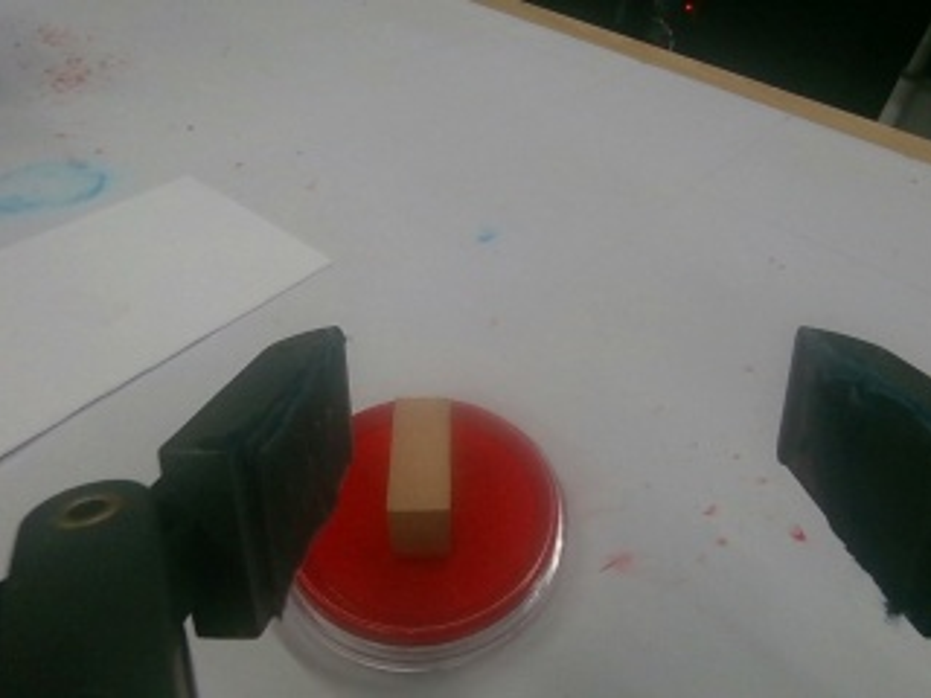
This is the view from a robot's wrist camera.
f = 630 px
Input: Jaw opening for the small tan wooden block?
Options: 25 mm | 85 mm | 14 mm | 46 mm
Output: 14 mm
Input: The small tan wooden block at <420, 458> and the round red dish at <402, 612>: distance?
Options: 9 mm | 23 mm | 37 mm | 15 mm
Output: 37 mm
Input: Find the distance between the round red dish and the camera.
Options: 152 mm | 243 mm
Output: 152 mm
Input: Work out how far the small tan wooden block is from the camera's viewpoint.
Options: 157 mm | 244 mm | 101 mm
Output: 157 mm
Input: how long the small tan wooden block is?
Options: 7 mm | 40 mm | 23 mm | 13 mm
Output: 40 mm
